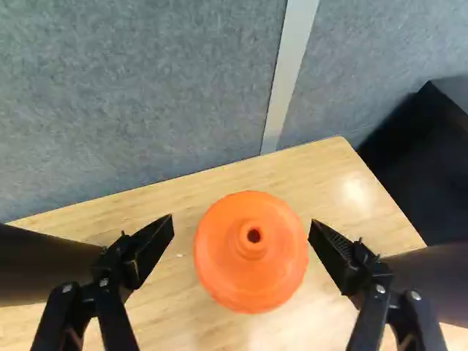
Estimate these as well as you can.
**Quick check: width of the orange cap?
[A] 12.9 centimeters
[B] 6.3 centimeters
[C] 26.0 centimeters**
[B] 6.3 centimeters

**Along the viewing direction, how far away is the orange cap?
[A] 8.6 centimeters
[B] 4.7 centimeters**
[A] 8.6 centimeters

